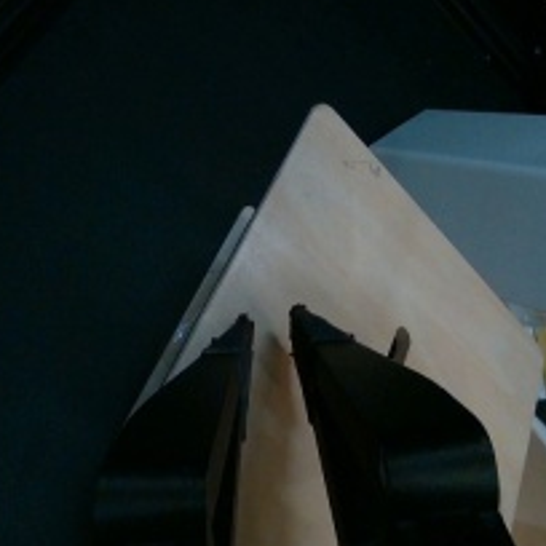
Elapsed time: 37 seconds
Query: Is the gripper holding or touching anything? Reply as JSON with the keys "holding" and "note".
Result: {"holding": null, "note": "The fingers are apart with nothing clearly held between them; whether they touch the board is unclear."}
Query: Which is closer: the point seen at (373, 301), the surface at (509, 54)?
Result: The point seen at (373, 301)
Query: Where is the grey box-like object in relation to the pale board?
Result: The grey box-like object is next to the pale board, on its right side.
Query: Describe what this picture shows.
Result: A dark two-fingered gripper reaches over a pale, wood-coloured board with rounded corners, with a grey box-like object off to the right and a dark surface around them.
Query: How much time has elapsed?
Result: 37 seconds have elapsed.
